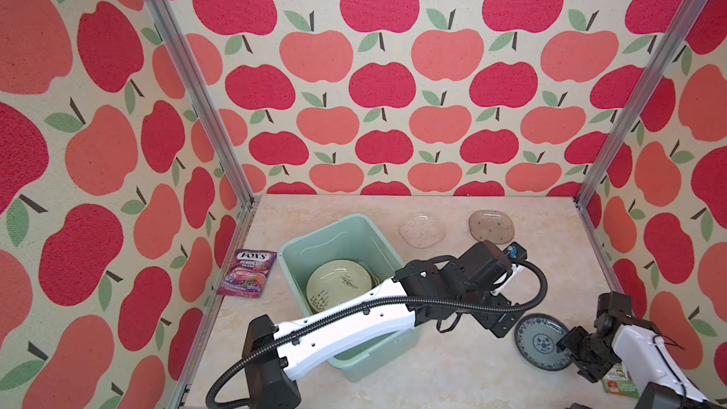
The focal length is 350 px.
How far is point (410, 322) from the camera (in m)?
0.473
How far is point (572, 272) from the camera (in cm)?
104.0
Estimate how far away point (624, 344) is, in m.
0.588
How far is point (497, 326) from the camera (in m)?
0.610
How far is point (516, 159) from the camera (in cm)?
115.6
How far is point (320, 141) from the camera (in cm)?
110.5
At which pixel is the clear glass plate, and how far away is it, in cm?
(420, 226), 115.4 cm
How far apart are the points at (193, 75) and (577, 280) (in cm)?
119.7
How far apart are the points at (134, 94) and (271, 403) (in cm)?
71.1
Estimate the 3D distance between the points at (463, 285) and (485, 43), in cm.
69.7
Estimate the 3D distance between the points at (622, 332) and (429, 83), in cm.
75.2
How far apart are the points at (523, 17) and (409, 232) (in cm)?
65.1
